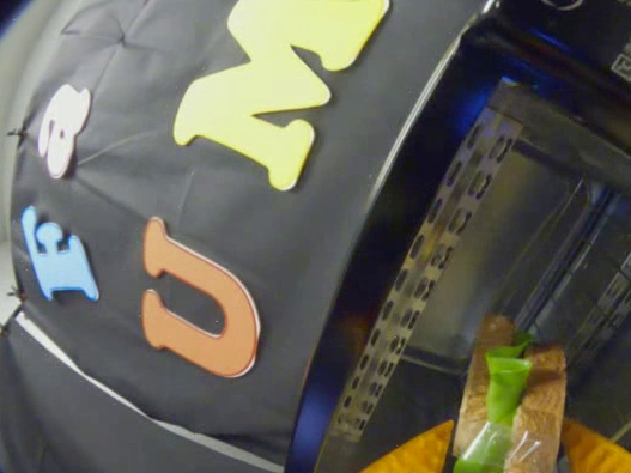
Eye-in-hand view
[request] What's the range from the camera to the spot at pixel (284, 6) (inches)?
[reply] 20.2 in
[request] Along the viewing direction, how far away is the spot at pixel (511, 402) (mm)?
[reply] 93 mm
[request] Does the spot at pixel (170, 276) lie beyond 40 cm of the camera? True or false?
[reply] True
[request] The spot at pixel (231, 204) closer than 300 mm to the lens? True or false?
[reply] False
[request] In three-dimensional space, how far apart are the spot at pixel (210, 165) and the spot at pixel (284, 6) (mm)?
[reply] 304 mm
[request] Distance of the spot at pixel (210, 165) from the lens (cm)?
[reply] 62.3 cm
